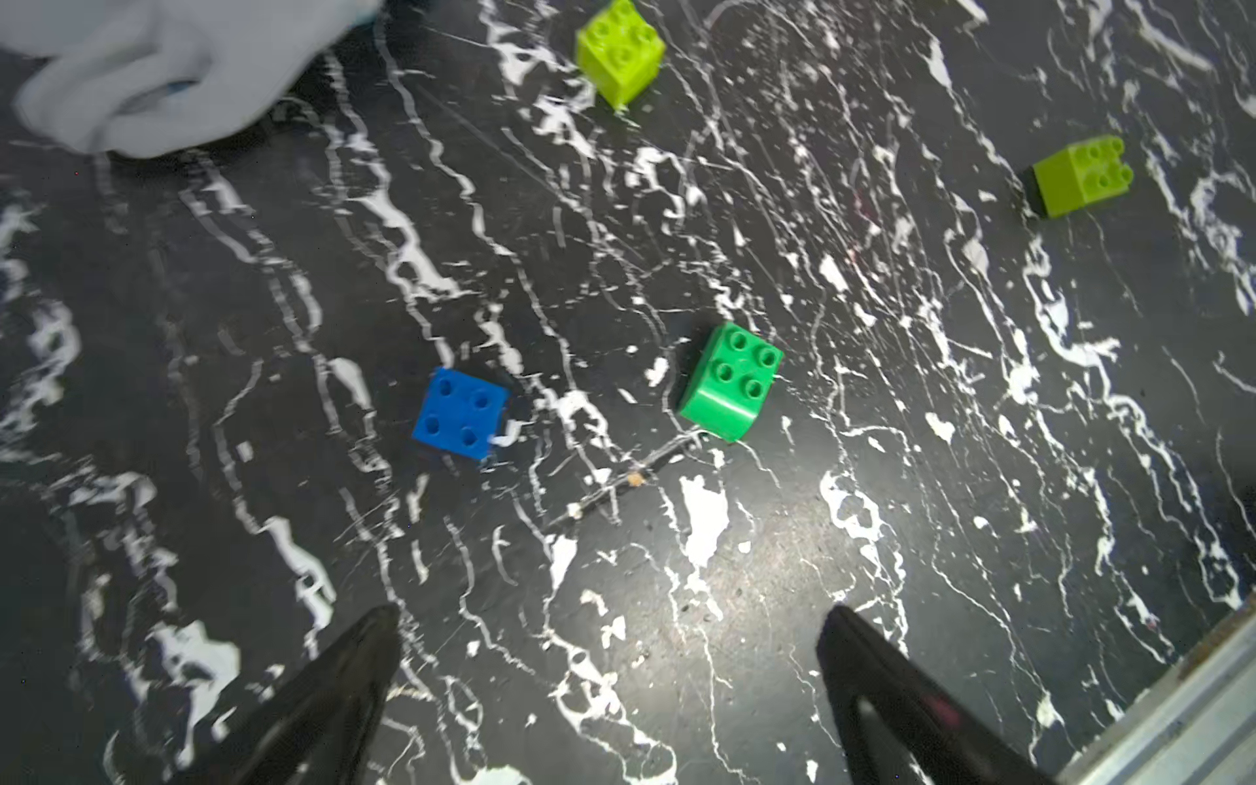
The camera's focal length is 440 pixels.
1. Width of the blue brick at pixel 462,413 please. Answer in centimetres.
3.5 centimetres
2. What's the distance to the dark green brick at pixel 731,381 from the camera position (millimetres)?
207 millimetres
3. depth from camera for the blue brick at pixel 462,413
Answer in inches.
7.6 inches
